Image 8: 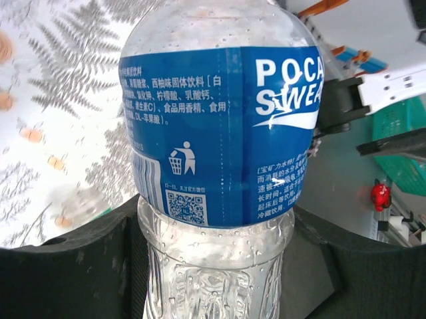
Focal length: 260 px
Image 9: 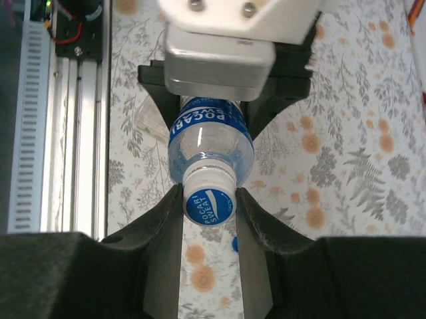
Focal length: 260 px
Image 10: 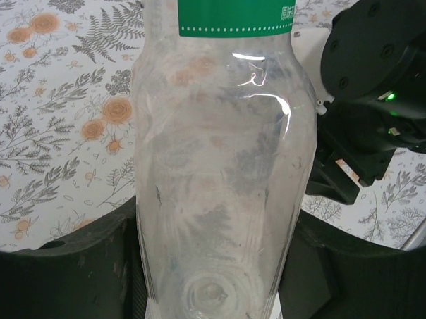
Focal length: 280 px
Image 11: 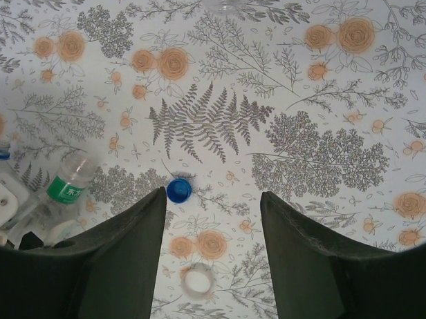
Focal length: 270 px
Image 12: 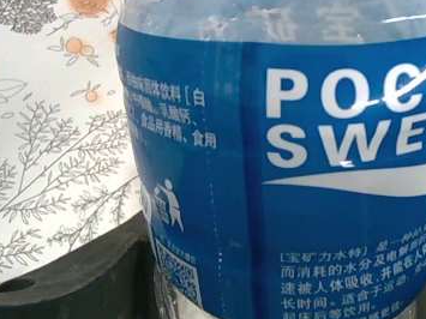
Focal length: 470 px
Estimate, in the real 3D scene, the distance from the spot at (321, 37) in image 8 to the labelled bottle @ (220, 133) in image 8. Straight line: 76 centimetres.
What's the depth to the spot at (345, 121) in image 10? Roughly 24 centimetres.
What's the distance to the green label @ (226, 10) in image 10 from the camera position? 6 centimetres or so.
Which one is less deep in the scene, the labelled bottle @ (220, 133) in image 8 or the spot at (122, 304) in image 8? The labelled bottle @ (220, 133) in image 8 is the nearer one.
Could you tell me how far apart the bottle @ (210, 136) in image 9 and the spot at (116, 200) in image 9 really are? My estimate is 31 centimetres.
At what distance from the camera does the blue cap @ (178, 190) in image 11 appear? Close to 35 centimetres.
